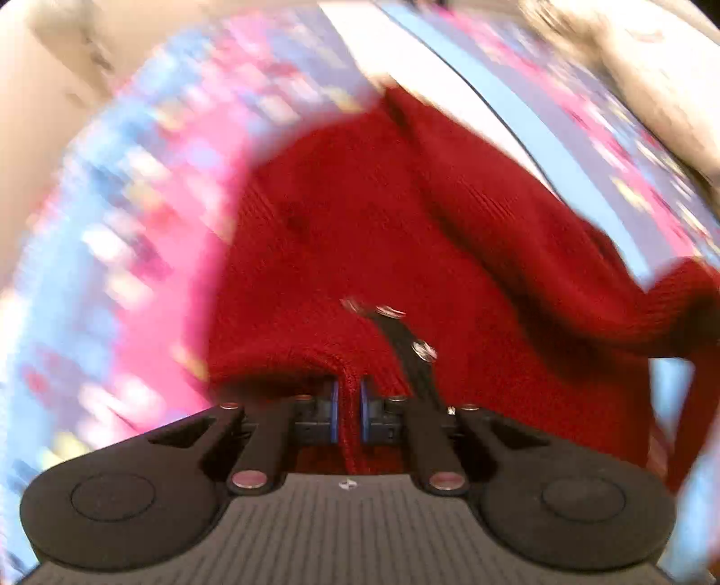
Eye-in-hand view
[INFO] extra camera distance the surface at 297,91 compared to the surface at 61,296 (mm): 195
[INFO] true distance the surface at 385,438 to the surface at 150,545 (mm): 73
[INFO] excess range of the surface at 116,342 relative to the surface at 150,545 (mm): 235
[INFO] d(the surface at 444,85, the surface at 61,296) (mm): 687
